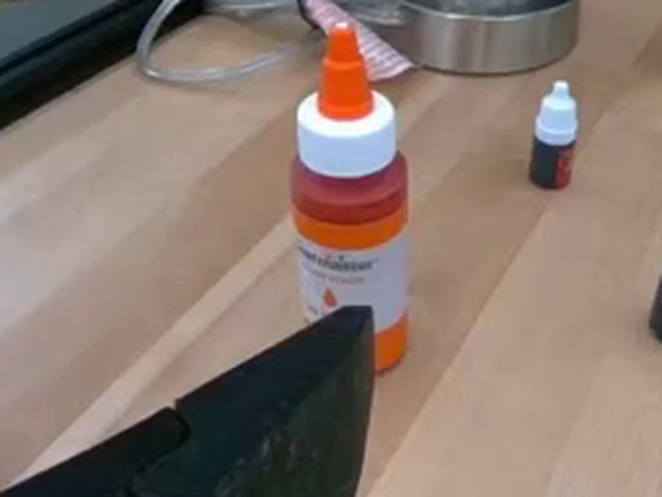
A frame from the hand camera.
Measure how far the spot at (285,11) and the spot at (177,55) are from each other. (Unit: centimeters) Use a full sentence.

From the spot at (285,11) to the spot at (177,55) it is 6.3cm.

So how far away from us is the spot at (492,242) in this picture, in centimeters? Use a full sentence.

The spot at (492,242) sits 34.0cm from the camera.

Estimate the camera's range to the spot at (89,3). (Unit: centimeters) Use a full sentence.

The spot at (89,3) lies at roughly 262.2cm from the camera.

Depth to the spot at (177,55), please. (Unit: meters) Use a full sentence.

In this image, the depth of the spot at (177,55) is roughly 0.467m.

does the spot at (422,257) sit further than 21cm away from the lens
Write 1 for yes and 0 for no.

1

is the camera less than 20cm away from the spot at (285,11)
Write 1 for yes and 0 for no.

0

